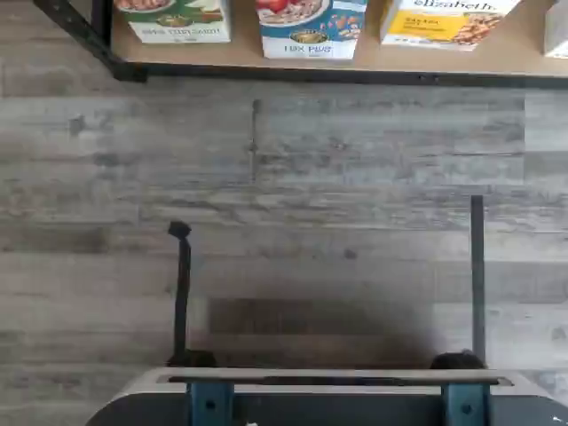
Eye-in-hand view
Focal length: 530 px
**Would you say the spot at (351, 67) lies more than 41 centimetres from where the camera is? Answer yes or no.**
Yes

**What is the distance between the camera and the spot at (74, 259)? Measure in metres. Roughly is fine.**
Roughly 0.85 metres

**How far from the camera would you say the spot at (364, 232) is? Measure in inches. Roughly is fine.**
Roughly 33 inches

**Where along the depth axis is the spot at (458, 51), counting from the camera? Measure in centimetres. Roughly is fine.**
Roughly 76 centimetres

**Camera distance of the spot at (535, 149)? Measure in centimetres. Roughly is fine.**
Roughly 84 centimetres

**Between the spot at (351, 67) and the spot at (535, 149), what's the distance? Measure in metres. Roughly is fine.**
Roughly 0.32 metres

